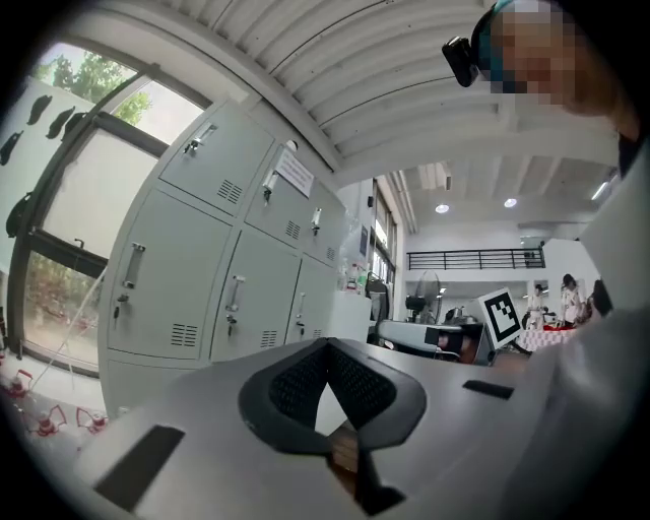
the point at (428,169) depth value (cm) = 376
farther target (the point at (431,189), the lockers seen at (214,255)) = point at (431,189)
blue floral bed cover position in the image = No blue floral bed cover in view
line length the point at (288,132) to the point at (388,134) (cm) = 101
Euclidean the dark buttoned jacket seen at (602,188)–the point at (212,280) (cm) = Not in the image
